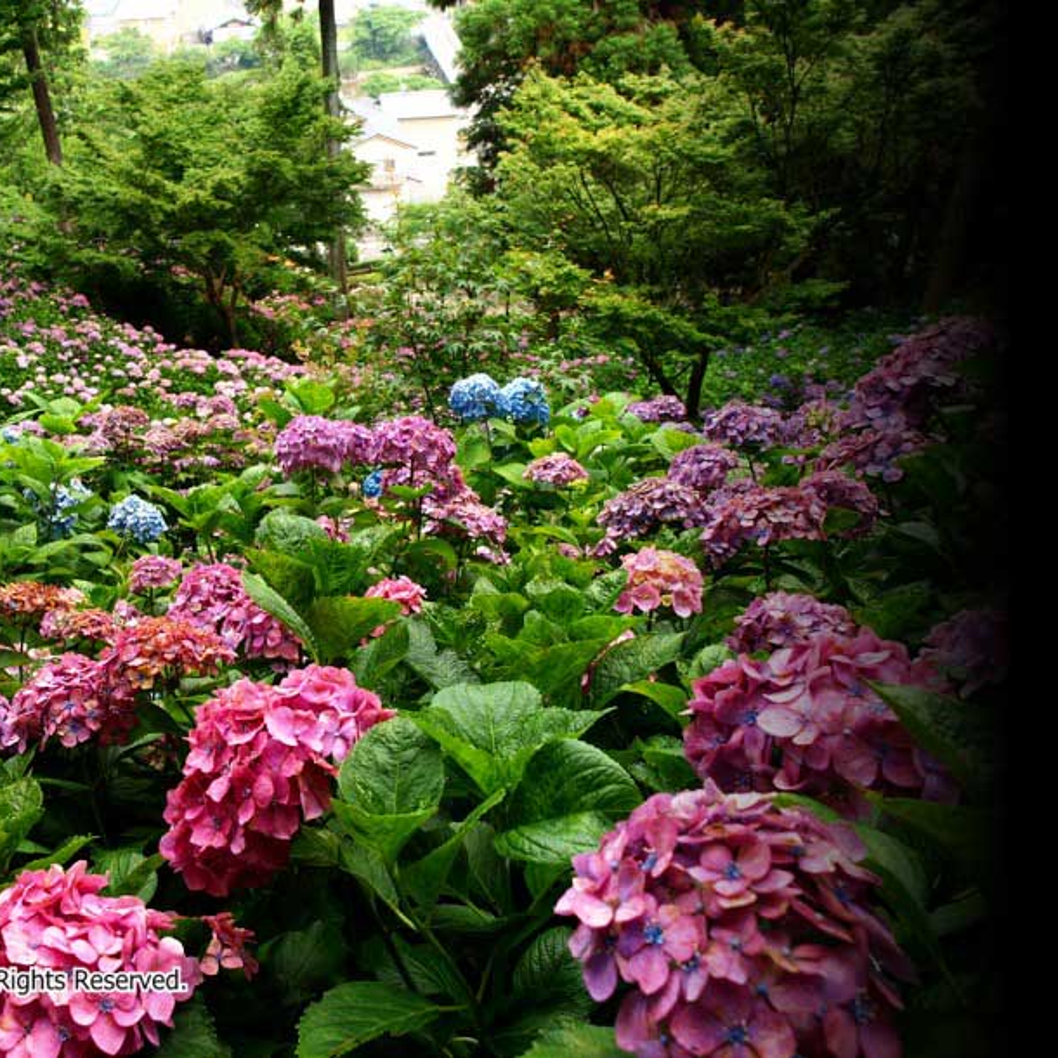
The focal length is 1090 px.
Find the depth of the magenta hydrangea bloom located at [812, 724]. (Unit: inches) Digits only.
28.0

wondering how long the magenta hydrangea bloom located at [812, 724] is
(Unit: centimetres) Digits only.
18.0

